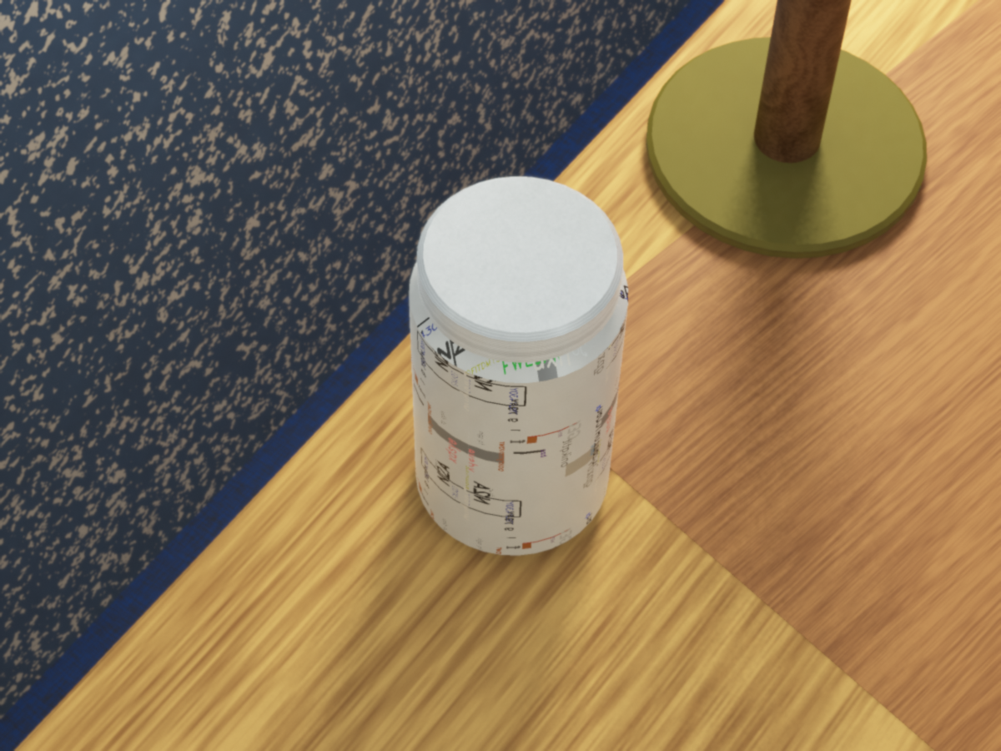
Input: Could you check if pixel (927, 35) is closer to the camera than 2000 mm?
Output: yes
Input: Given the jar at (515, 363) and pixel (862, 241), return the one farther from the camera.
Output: pixel (862, 241)
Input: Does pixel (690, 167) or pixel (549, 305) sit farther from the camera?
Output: pixel (690, 167)
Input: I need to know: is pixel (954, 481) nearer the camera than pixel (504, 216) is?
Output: no
